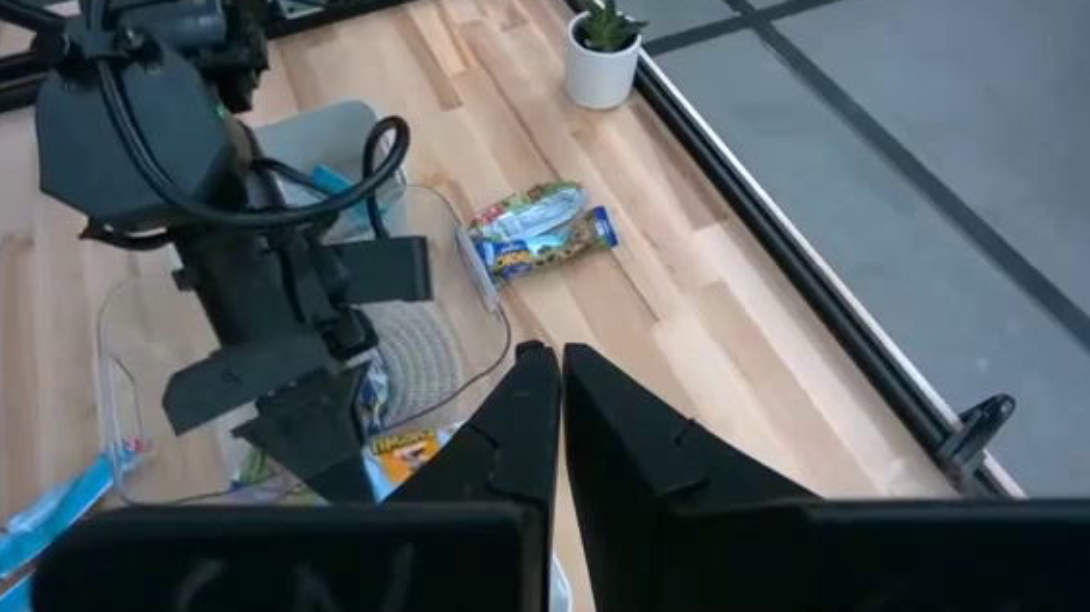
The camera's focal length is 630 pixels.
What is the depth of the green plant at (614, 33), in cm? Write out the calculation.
Actual span ≈ 5.1 cm
Endpoints: (590, 13), (628, 45)
Span in the image = √((628 - 590)² + (45 - 13)²) = 50 px
Depth = focal length × actual span / span in the image = 630 × 5.1 / 50 = 64.3 cm
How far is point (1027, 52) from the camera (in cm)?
201.1
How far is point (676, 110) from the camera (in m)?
0.662
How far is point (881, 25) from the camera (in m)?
2.098
